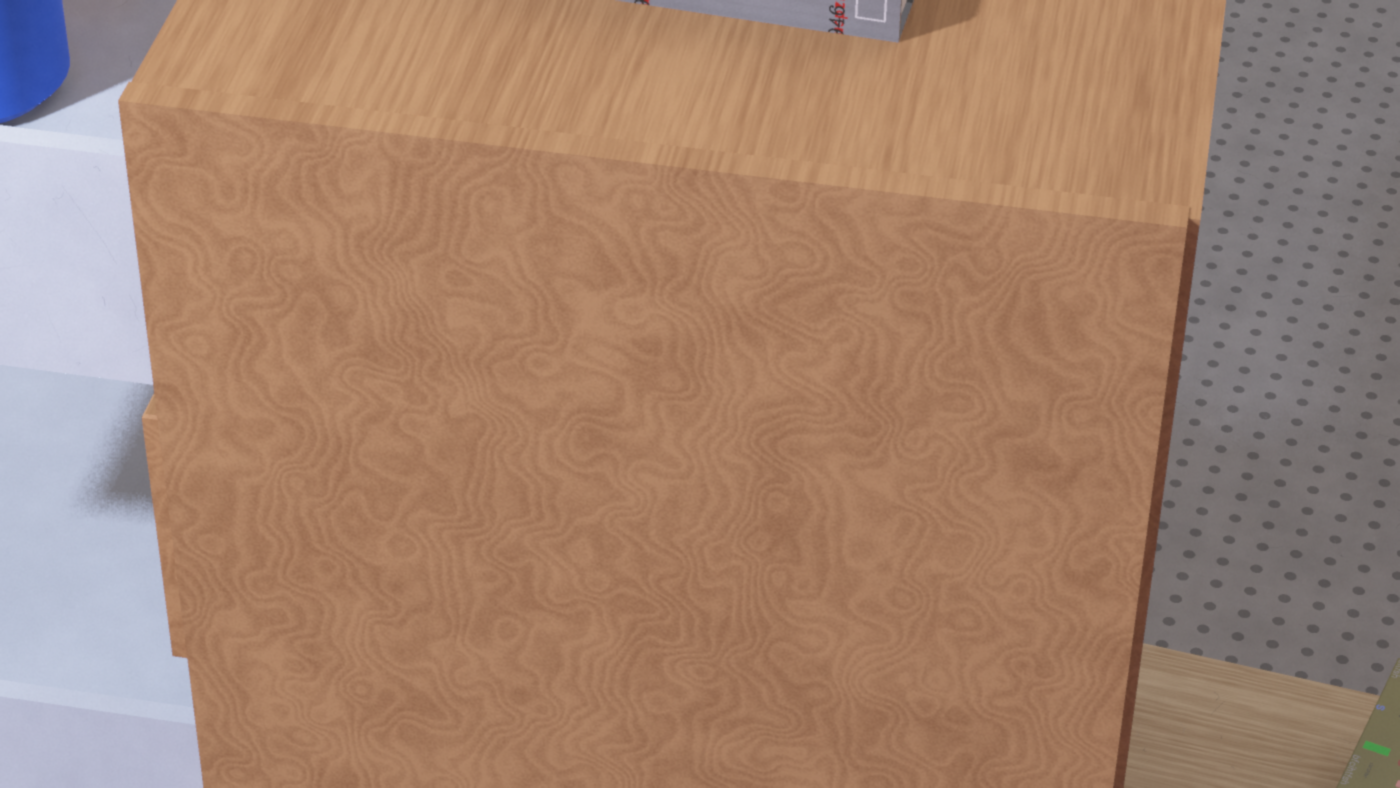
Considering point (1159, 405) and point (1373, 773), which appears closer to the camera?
point (1159, 405)

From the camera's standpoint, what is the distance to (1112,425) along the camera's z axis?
0.975 meters

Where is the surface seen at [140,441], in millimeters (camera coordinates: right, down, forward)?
(-240, 20, 1411)

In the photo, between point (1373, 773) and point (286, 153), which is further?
point (1373, 773)

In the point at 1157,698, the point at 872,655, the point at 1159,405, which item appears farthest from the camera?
the point at 1157,698

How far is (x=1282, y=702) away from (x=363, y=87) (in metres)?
0.830

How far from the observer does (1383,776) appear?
60.80 inches

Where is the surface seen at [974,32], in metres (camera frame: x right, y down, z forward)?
(0.084, -0.110, 1.001)

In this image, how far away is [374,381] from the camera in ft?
3.342

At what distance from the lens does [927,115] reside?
96.7cm

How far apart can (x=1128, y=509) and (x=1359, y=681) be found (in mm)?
1883

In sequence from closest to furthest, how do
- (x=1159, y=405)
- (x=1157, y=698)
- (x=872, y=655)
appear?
(x=1159, y=405) < (x=872, y=655) < (x=1157, y=698)

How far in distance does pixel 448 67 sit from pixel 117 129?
0.732 feet

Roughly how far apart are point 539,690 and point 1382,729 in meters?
0.612

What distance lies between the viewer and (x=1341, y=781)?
154.2cm

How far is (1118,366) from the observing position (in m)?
0.961

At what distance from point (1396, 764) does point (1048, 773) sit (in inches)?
20.73

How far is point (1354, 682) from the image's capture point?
281.4 centimetres

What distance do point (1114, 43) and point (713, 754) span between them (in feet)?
0.903

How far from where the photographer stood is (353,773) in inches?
44.69

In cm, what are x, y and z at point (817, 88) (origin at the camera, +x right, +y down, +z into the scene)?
(3.5, -9.1, 97.7)

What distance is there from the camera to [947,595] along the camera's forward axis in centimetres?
103.1
